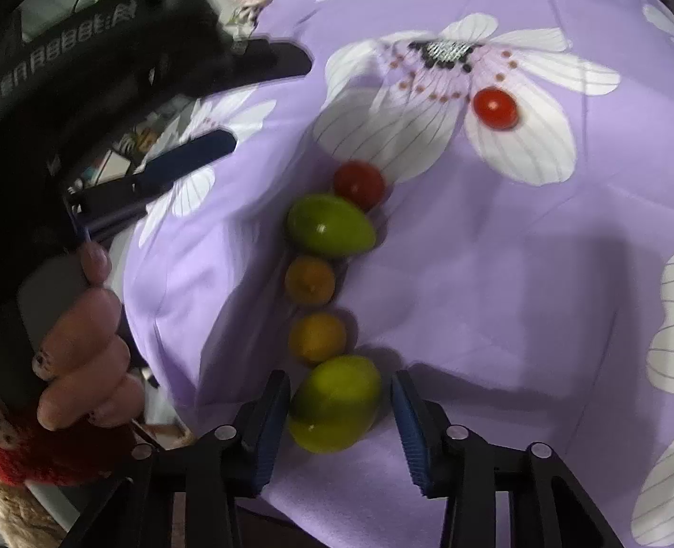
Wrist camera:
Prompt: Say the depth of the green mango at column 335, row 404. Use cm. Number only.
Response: 9.8

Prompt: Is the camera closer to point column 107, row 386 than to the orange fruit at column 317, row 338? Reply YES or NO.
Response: YES

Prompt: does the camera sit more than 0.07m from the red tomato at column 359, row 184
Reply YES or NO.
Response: YES

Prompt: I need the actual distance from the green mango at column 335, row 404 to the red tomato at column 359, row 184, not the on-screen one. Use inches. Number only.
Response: 4.0

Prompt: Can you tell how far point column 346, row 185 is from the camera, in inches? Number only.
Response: 5.7

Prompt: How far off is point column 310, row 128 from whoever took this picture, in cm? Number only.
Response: 16.1

